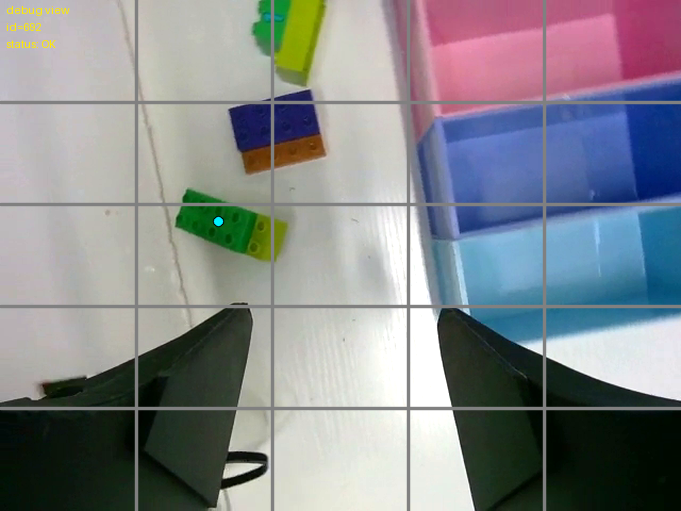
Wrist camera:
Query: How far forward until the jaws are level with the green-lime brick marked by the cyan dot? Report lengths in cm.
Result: 14.1 centimetres
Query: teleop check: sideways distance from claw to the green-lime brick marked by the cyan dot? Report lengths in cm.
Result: left 9.0 centimetres
